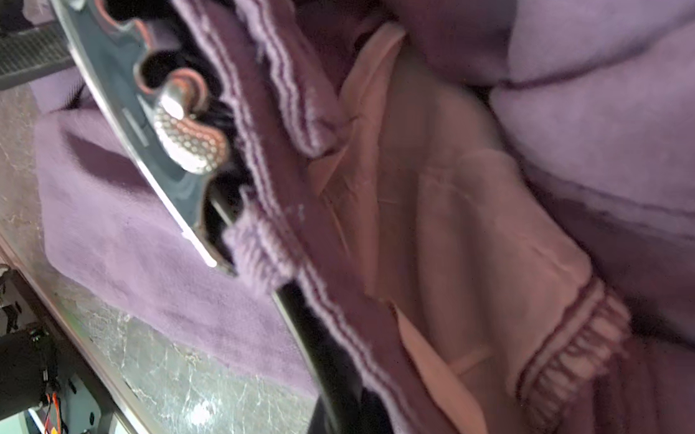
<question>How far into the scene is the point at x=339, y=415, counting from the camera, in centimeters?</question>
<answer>Estimated at 8.0 centimeters.</answer>
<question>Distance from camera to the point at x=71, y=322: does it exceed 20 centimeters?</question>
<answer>Yes</answer>
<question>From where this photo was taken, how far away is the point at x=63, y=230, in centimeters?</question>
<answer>I'd estimate 28.7 centimeters.</answer>
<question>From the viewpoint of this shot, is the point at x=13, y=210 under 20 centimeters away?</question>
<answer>No</answer>
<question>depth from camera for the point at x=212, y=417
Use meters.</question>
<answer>Approximately 0.280 meters.</answer>
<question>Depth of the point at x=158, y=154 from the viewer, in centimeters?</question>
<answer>The camera is 8.2 centimeters from the point at x=158, y=154.</answer>
